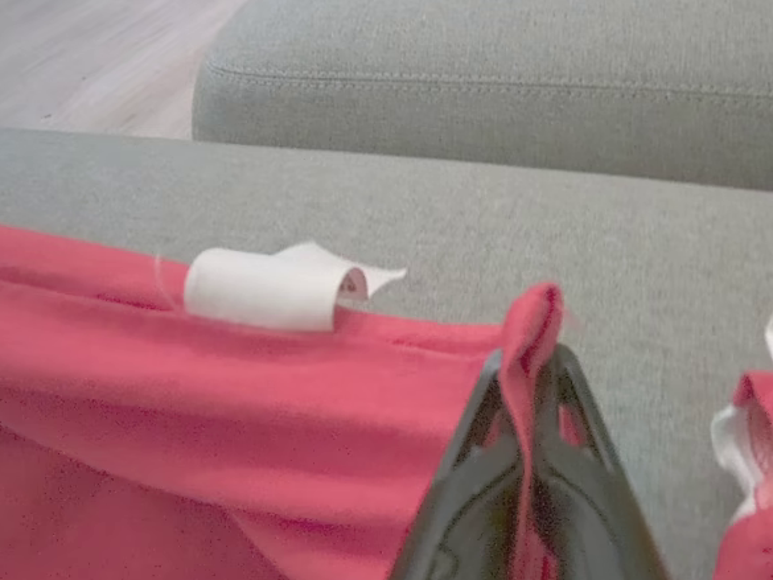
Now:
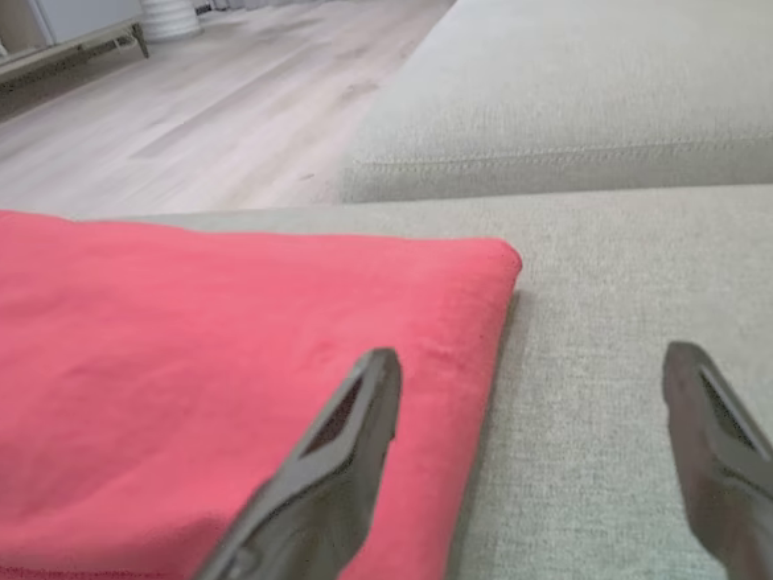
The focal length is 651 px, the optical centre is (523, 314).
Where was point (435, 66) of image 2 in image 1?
out of view
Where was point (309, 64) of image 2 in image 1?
out of view
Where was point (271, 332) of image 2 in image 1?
out of view
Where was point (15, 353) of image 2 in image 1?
out of view
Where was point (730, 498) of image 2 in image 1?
on the gripper
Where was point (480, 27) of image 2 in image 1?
out of view
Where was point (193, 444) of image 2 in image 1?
out of view
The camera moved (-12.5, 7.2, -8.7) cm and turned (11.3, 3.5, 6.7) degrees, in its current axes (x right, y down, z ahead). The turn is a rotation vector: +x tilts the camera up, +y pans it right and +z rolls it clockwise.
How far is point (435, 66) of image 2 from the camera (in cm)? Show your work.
In image 1: out of view, so can't triangulate
Depth ≈ 67.3 cm
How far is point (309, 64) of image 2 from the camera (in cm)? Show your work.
In image 1: out of view, so can't triangulate
Depth ≈ 226.4 cm
